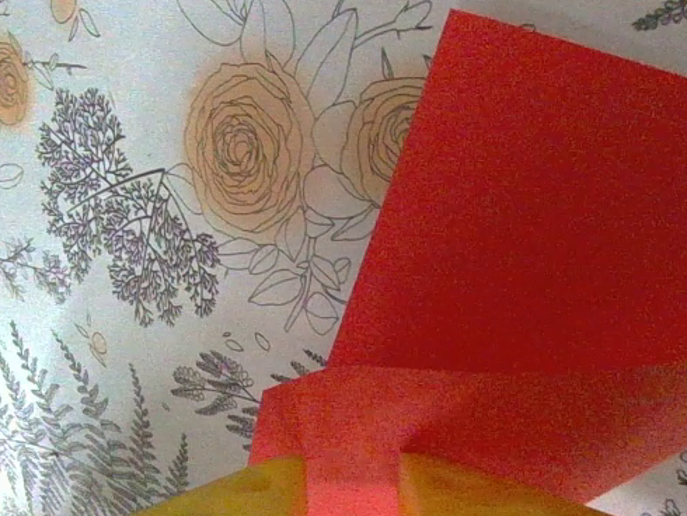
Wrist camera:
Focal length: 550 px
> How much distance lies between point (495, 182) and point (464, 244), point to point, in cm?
Looks like 1.1 centimetres.
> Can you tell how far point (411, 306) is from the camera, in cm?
9.8 centimetres.
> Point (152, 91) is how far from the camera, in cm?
The depth is 14.2 centimetres.
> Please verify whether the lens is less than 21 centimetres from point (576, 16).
yes
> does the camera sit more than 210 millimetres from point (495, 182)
no
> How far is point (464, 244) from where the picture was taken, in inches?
3.6 inches or so.
